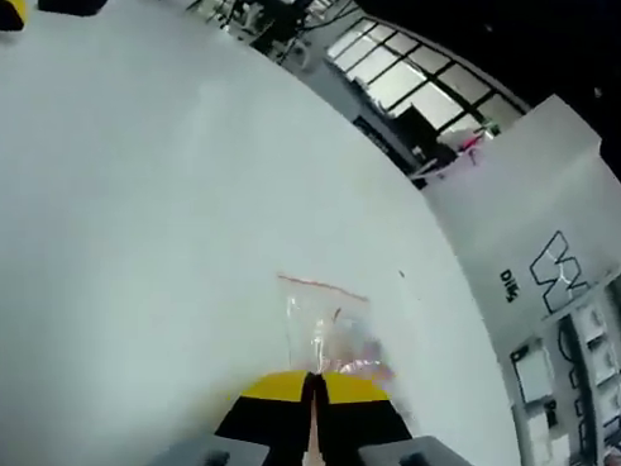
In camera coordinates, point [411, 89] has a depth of 3.574 m.
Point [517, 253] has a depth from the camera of 1.841 m.
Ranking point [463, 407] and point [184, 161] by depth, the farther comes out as point [463, 407].
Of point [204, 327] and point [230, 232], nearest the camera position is point [204, 327].
